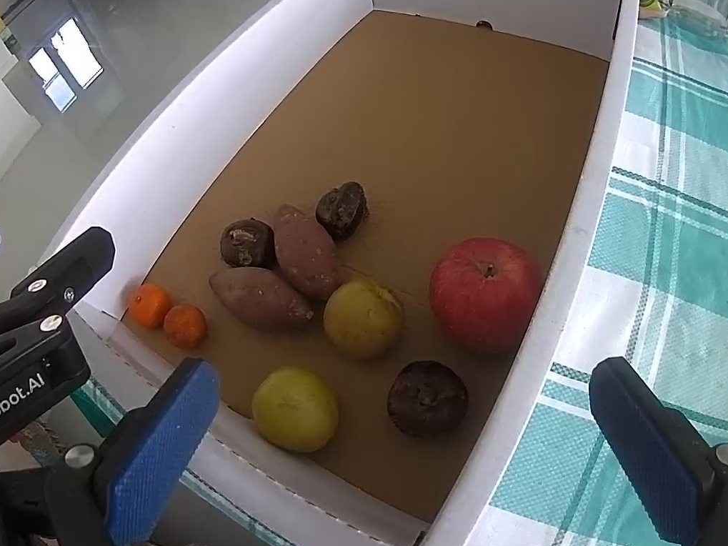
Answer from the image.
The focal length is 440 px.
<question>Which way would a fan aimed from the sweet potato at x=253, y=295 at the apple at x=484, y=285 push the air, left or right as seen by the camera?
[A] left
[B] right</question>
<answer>[B]</answer>
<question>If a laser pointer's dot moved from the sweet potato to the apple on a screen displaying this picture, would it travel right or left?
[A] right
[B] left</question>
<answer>[A]</answer>
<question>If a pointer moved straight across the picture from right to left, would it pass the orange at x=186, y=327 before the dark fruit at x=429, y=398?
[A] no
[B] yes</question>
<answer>[A]</answer>
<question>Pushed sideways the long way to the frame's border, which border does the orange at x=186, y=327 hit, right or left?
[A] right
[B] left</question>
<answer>[A]</answer>
